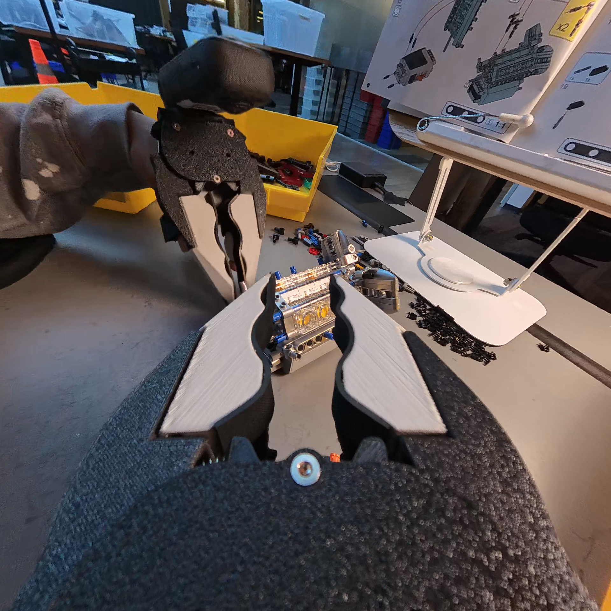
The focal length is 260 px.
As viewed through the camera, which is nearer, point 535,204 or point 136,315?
point 136,315

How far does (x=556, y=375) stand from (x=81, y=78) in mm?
2936

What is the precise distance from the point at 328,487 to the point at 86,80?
292.4cm

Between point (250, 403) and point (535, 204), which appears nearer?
point (250, 403)

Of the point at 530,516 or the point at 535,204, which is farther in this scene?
the point at 535,204

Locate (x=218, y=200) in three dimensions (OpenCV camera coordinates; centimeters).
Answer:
(-8.0, -9.7, 23.7)

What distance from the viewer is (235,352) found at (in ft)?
0.281

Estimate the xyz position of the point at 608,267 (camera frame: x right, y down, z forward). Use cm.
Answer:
(276.2, -34.7, 233.9)

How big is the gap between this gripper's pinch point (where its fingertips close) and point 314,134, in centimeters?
54.9

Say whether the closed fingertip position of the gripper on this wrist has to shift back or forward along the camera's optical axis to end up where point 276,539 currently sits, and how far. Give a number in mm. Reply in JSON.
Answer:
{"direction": "back", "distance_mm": 110}

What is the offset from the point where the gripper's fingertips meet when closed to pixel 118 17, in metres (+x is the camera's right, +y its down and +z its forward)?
(-1.376, -2.107, 1.734)

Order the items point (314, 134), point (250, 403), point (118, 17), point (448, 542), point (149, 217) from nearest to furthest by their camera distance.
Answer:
point (448, 542)
point (250, 403)
point (149, 217)
point (314, 134)
point (118, 17)

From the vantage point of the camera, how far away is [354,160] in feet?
12.016

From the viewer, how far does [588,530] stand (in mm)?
168

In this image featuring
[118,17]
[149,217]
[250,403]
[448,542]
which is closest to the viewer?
[448,542]

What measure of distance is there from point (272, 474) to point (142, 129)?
307 mm

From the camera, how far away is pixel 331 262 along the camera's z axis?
0.221m

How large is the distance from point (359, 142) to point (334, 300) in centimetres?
557.7

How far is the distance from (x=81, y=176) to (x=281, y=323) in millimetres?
257

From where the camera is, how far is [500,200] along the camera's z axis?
3261mm

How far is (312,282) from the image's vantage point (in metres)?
0.202

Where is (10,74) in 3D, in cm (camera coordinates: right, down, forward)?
(-226.2, -177.0, 196.2)

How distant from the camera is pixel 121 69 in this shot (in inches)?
73.43

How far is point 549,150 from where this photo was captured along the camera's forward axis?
222mm

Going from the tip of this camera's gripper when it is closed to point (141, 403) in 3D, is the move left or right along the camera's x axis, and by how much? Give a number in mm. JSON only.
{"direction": "left", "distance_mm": 44}

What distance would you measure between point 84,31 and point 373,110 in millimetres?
4181

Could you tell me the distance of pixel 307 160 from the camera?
600 mm
